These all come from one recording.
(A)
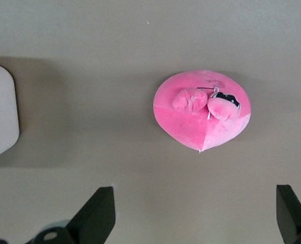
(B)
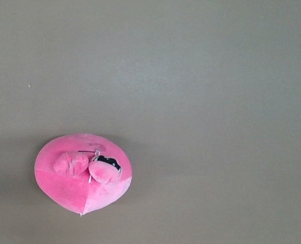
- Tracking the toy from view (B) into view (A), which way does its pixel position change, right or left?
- right
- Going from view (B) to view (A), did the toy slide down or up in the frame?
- up
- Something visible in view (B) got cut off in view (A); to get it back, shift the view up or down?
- up
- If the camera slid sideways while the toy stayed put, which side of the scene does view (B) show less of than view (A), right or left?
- left
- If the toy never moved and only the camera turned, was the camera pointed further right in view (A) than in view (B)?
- no
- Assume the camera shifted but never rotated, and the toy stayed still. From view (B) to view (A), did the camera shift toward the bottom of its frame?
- yes
